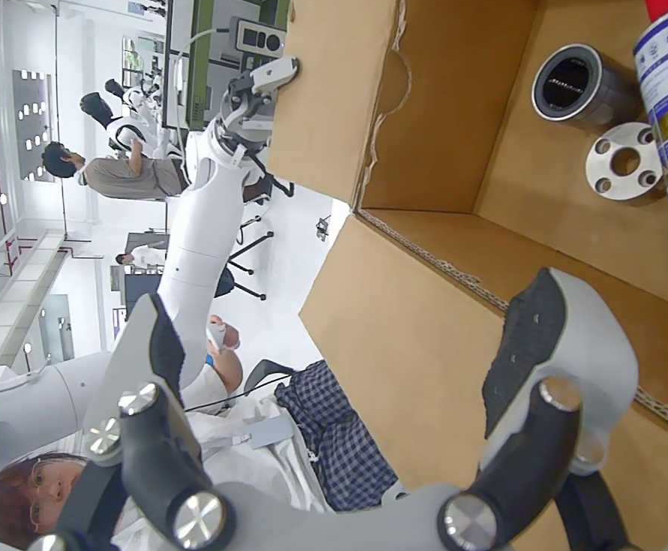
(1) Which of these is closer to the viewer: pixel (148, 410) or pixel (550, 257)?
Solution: pixel (148, 410)
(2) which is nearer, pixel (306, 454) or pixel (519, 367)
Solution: pixel (519, 367)
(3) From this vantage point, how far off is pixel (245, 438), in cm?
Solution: 85.8 cm
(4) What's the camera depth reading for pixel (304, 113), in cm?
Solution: 36.3 cm
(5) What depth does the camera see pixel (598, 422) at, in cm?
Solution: 7.4 cm
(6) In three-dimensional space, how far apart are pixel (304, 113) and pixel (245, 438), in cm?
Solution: 76.5 cm
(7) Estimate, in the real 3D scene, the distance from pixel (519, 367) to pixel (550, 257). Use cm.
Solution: 24.7 cm
